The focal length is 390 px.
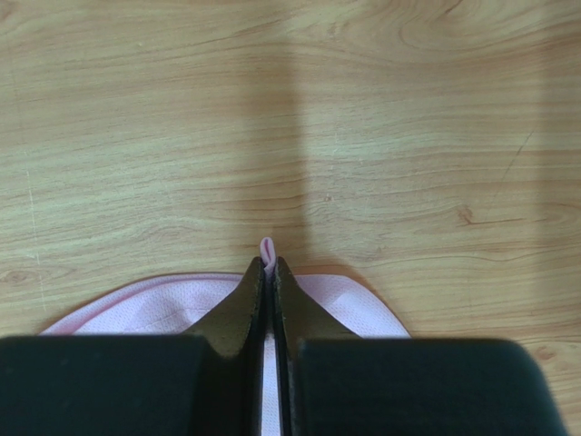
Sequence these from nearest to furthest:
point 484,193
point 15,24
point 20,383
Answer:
1. point 20,383
2. point 15,24
3. point 484,193

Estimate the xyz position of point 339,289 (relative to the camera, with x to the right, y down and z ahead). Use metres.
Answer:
(0.019, 0.028, 0.156)

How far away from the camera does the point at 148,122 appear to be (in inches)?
5.12

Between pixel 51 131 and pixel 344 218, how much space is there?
0.354 ft

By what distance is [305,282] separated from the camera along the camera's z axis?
156mm

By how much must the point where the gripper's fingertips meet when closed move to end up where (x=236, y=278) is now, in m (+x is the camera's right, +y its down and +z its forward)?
(-0.014, 0.007, 0.004)

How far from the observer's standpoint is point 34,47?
0.390ft

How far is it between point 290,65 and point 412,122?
46 mm

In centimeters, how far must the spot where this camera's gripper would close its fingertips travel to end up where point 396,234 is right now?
4.9

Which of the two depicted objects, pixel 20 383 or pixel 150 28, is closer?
pixel 20 383

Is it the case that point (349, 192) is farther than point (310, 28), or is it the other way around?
point (349, 192)

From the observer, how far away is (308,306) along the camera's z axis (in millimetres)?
96

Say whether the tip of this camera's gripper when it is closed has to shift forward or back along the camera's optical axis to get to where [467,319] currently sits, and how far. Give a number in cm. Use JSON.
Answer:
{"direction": "forward", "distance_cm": 2.1}

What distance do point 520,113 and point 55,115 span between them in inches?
6.27

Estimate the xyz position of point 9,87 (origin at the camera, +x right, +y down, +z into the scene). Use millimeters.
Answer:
(-92, -43, 123)

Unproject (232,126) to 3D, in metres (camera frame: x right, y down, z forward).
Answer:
(-0.020, -0.031, 0.133)

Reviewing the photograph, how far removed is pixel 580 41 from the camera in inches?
5.15

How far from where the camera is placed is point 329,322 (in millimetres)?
84

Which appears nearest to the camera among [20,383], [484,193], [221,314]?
[20,383]

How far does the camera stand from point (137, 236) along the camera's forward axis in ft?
0.478

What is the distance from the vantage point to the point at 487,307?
169mm

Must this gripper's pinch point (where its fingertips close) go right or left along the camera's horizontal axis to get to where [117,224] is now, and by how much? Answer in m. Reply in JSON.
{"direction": "left", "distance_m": 0.057}

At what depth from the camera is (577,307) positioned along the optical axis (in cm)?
17.2

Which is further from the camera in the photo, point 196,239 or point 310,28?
point 196,239

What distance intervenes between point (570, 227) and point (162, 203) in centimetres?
15.8

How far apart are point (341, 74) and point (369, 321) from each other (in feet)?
0.315
